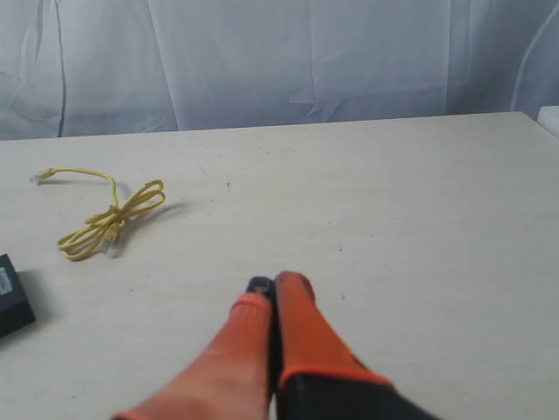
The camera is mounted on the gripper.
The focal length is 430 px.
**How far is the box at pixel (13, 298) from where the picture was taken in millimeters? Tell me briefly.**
358 mm from the camera.

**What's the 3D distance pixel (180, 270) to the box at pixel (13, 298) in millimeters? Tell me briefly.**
Looks like 136 mm.

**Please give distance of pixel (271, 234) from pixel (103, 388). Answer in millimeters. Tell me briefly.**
It comes to 203 mm.

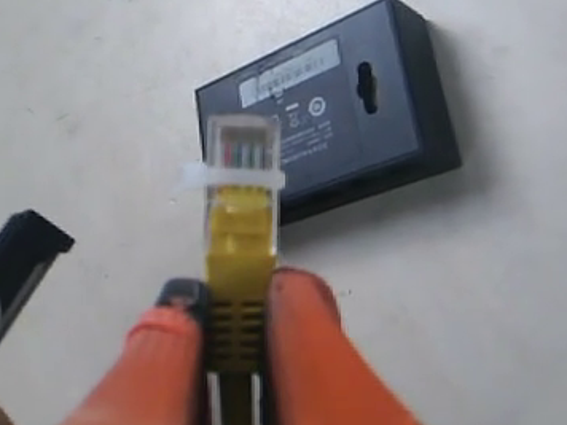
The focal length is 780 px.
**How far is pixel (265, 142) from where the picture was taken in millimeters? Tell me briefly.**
133 mm from the camera.

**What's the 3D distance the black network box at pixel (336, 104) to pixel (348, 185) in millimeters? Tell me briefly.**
Looks like 25 mm.

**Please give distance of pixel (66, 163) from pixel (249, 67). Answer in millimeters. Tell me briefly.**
It comes to 135 mm.

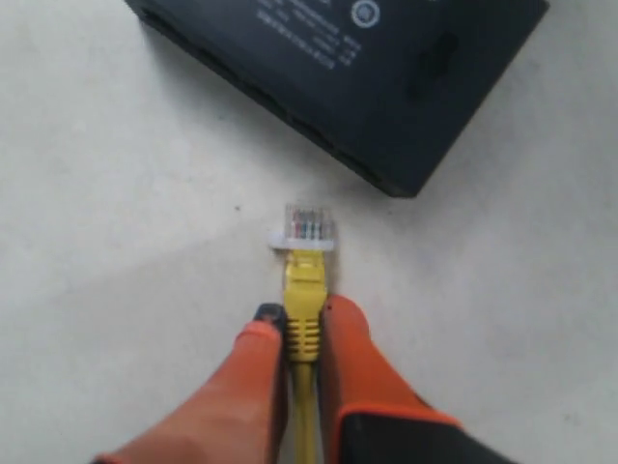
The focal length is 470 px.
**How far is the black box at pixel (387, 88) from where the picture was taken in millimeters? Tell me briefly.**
103 mm from the camera.

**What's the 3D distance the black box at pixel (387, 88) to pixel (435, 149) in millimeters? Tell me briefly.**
Looks like 17 mm.

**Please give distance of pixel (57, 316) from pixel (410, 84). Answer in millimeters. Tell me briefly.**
It comes to 106 mm.

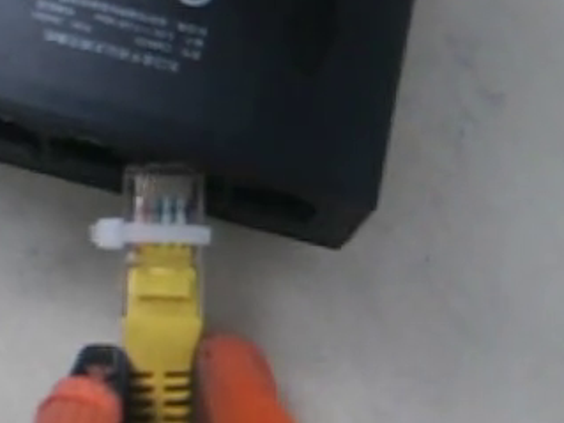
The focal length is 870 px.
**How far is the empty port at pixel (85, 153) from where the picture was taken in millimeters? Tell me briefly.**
132 mm from the camera.

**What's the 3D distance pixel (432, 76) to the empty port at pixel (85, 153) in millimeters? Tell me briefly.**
Looks like 63 mm.

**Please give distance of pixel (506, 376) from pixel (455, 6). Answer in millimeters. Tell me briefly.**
It comes to 64 mm.

